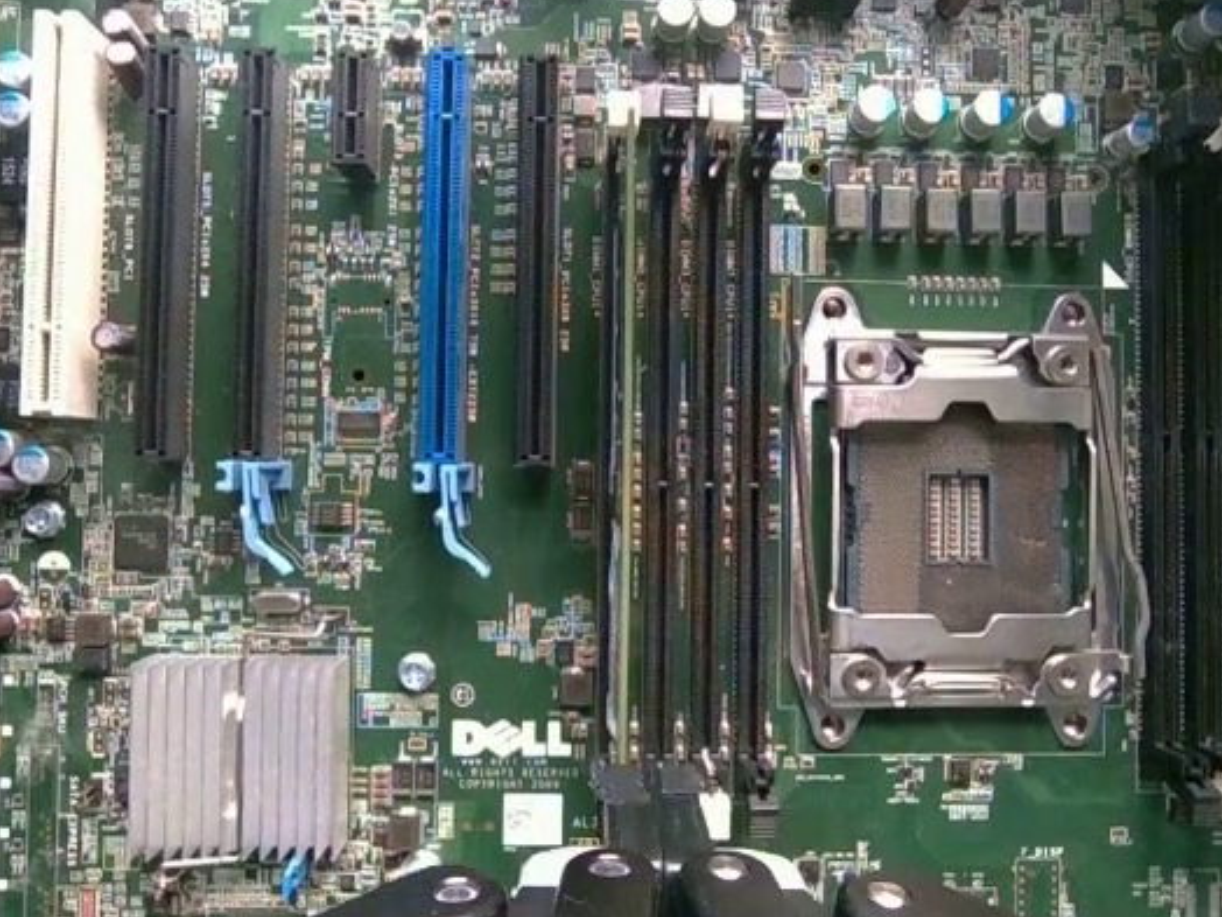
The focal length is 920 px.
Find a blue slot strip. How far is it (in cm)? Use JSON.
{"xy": [444, 474], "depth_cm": 19.4}
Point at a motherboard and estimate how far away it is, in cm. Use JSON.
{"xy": [542, 346], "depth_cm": 20.5}
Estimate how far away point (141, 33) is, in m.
0.20
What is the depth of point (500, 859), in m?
0.20
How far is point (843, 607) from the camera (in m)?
0.20
